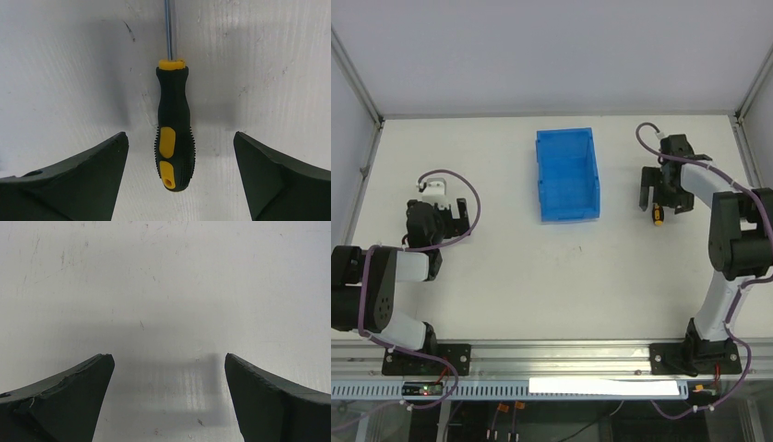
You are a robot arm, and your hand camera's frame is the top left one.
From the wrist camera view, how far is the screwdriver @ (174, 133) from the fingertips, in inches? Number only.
0.7
